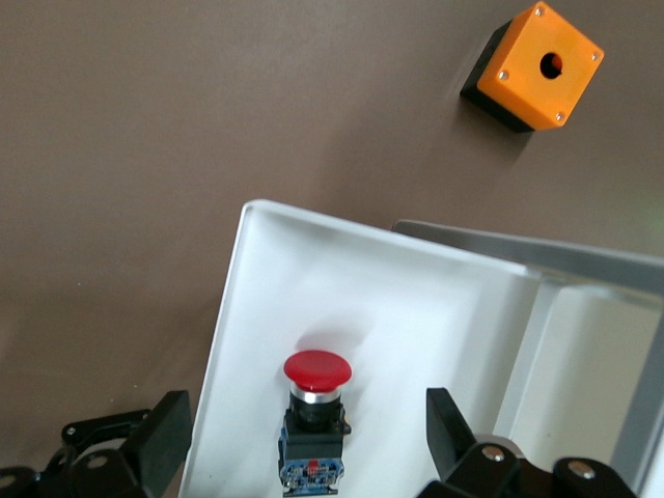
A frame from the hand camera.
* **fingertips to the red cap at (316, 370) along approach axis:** 5 cm
